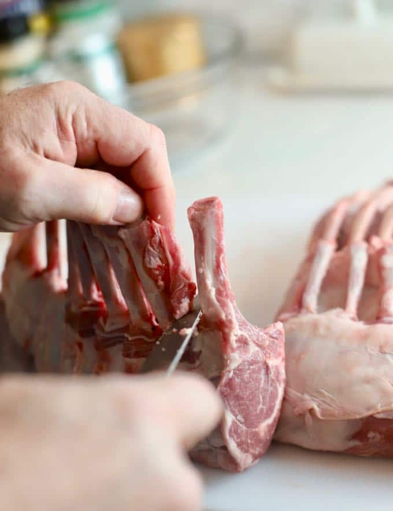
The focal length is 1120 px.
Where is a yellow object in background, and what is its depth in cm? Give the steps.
Location: (162, 46)
Edge pixels: (122, 54), (201, 38)
Size in the image = √((201 - 122)² + (54 - 38)²) = 81 px
Actual size ≈ 7.8 cm
Depth = focal length · actual size / size in the image = 1120 · 7.8 / 81 = 107.9 cm
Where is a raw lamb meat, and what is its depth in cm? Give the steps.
Location: (232, 354)
Edge pixels: (207, 200), (253, 463)
Size in the image = √((253 - 207)² + (463 - 200)²) = 267 px
Actual size ≈ 14.0 cm
Depth = focal length · actual size / size in the image = 1120 · 14.0 / 267 = 58.7 cm
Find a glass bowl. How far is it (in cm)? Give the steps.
Location: (193, 94)
Edge pixels: (168, 152), (236, 28)
Size in the image = √((236 - 168)² + (152 - 28)²) = 141 px
Actual size ≈ 13.0 cm
Depth = focal length · actual size / size in the image = 1120 · 13.0 / 141 = 103.3 cm
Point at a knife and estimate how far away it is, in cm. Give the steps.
Location: (173, 343)
Edge pixels: (144, 372), (199, 308)
Size in the image = √((199 - 144)² + (372 - 308)²) = 84 px
Actual size ≈ 4.3 cm
Depth = focal length · actual size / size in the image = 1120 · 4.3 / 84 = 57.3 cm
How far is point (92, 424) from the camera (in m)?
0.418
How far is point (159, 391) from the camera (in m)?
0.426
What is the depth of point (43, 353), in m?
0.670
